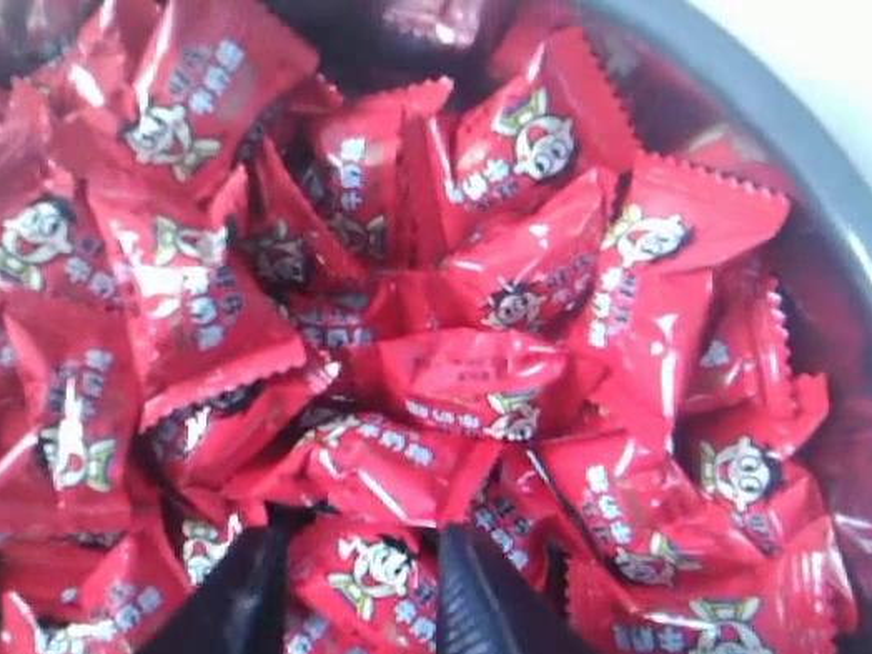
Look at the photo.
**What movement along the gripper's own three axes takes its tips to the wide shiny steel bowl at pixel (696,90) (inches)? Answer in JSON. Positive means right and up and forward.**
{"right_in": 2.0, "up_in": 2.6, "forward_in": 1.3}

